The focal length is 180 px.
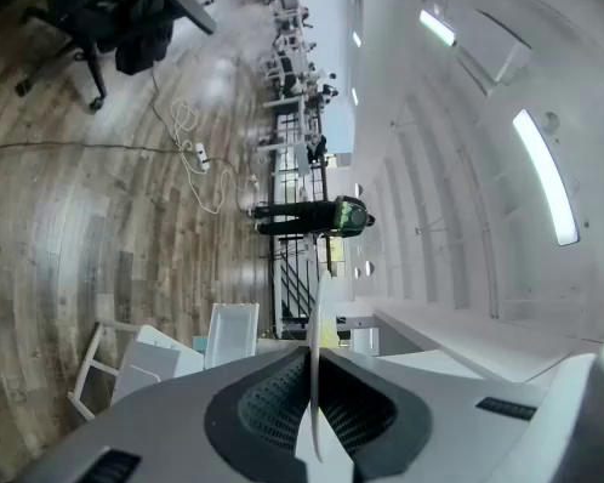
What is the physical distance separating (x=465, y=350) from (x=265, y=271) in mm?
2750

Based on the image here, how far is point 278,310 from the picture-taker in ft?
9.79

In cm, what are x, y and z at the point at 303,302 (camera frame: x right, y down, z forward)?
(3.4, 133.0, 382.9)

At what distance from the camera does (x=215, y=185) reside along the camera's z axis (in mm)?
1711

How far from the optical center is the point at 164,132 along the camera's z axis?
41.65 inches

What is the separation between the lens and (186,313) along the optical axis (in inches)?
46.11

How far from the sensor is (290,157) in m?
3.83

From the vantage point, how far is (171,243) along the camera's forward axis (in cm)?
113.9

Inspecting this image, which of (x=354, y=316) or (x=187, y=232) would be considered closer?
(x=187, y=232)

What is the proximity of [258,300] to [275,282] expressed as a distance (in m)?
0.64

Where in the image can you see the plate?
(319, 301)

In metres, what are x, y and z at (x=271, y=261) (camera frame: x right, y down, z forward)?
(-0.535, 0.341, 3.123)

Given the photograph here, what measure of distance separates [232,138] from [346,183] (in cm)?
415.9

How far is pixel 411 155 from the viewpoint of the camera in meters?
4.26

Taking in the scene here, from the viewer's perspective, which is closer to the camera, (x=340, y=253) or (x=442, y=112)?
(x=442, y=112)

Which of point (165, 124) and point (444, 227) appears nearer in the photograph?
point (165, 124)

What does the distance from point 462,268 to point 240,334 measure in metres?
3.93

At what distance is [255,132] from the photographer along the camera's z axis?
275.1 centimetres
